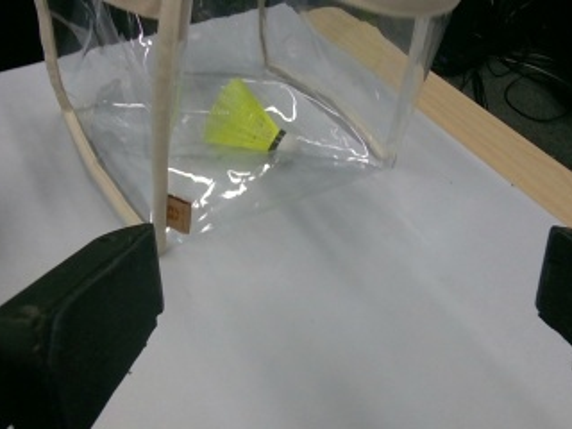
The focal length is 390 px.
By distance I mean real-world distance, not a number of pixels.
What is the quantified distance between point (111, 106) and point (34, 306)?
1.244 ft

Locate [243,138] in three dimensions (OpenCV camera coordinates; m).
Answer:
(-0.038, -0.069, 0.360)

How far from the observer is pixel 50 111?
1.306ft

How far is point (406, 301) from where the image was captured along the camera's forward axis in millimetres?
281

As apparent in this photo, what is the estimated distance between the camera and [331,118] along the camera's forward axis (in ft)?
1.303

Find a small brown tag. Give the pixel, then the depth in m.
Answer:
(176, 213), 0.277 m

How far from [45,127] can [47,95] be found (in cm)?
5.0

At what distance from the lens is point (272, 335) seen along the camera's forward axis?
0.875ft

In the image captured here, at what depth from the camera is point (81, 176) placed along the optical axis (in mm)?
349

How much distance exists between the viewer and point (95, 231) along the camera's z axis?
0.316 meters

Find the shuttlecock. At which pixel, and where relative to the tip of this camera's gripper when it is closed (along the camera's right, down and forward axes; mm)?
(245, 115), offset (-53, -96, 242)

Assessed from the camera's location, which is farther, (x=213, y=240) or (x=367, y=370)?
(x=213, y=240)

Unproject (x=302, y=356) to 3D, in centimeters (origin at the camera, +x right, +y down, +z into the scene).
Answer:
(1.2, 9.4, 25.8)

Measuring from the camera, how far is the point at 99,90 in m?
0.403

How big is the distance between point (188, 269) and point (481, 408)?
22.2 cm

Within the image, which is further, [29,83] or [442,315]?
[29,83]

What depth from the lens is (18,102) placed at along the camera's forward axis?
40.5 centimetres

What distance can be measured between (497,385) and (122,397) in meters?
0.239

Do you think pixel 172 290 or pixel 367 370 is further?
pixel 172 290
